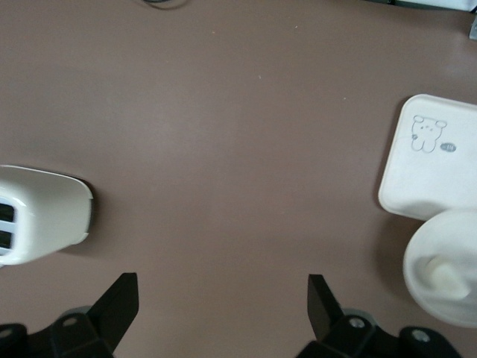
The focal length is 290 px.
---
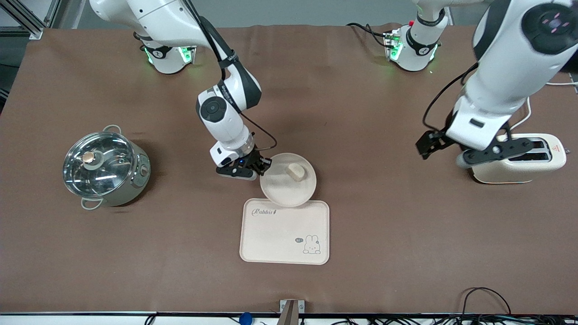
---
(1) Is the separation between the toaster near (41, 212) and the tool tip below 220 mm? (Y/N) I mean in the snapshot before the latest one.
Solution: N
